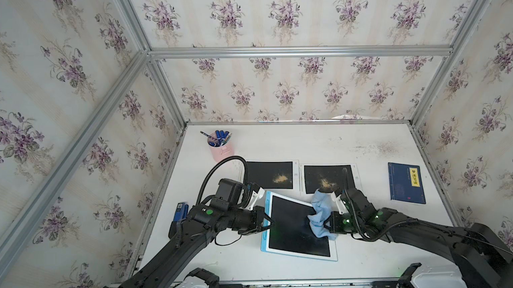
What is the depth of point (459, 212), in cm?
98.0
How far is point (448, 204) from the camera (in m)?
1.01
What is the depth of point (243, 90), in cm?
114.2
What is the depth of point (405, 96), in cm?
118.0
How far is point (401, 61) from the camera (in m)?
1.04
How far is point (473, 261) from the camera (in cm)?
42.9
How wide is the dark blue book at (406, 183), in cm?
13.8
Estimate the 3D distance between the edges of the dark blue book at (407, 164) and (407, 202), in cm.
17.5
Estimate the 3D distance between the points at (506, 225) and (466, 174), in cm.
22.3
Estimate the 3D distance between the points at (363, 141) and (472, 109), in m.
0.43
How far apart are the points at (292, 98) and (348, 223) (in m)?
0.67
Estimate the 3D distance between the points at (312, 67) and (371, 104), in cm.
37.1
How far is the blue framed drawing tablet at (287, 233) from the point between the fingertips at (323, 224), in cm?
21.4
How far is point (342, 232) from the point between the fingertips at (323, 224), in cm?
10.3
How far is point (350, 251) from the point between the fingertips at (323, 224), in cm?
12.7
